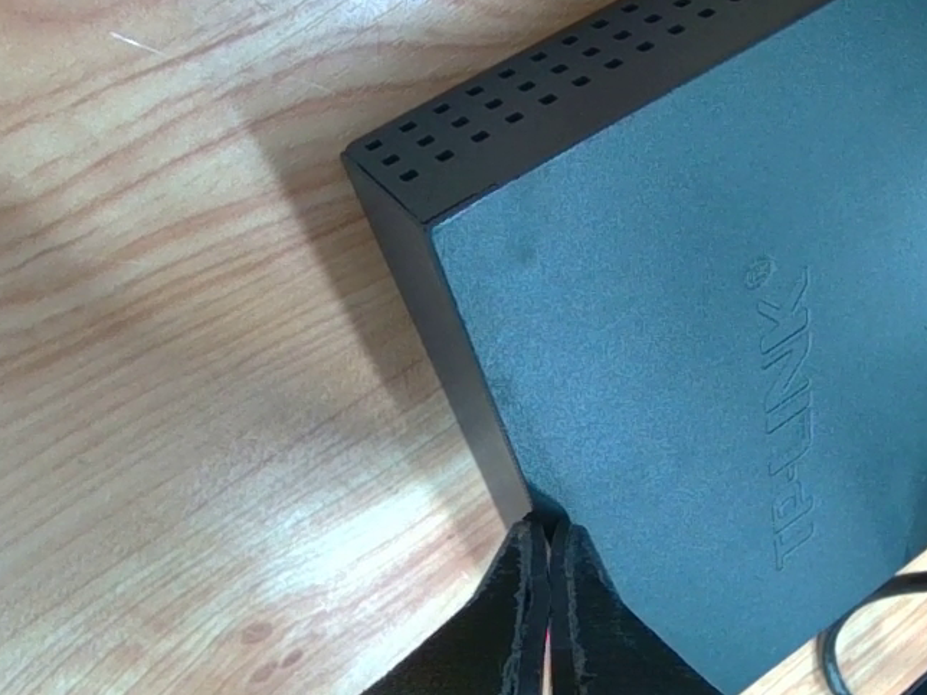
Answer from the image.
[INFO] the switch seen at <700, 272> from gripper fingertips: 5.0 centimetres
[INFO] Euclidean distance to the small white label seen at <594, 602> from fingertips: Can't see any small white label
